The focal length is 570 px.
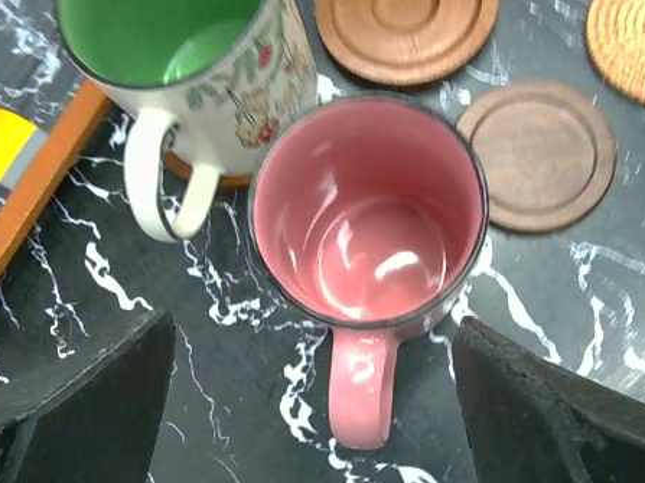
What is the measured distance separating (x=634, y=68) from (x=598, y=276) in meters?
0.12

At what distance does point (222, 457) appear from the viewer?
0.31m

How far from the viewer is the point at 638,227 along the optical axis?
0.995ft

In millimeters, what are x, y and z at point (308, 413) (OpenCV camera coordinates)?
(-8, 95, 311)

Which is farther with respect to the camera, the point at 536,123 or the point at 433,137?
the point at 536,123

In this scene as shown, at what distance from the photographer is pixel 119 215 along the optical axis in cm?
35.7

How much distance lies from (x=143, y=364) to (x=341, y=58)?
0.26 metres

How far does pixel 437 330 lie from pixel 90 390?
0.24 metres

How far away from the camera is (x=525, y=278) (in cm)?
30.7

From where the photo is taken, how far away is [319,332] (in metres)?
0.32

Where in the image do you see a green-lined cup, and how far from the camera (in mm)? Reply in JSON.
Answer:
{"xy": [176, 15], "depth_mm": 325}

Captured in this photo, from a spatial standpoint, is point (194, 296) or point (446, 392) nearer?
point (446, 392)

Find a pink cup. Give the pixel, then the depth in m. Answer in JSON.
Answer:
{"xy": [367, 215], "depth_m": 0.318}

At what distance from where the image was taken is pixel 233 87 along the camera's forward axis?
246 mm

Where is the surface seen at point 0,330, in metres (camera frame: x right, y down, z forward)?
(-0.204, 0.057, 0.353)

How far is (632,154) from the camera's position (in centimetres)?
31.2

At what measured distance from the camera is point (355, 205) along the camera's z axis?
0.31m

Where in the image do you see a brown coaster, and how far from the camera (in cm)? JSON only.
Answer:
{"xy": [220, 176], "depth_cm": 31.9}

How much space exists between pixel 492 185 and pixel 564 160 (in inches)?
1.61

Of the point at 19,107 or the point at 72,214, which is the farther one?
the point at 19,107
